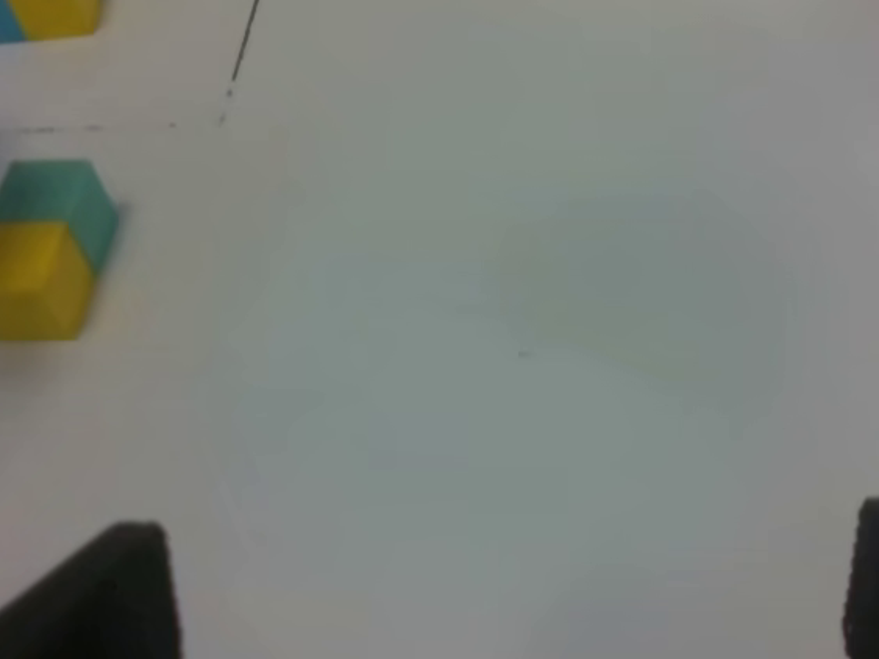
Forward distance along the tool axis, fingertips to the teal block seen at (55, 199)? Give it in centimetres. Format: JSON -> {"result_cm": 26.4}
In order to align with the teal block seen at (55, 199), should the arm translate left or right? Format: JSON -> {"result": "left"}
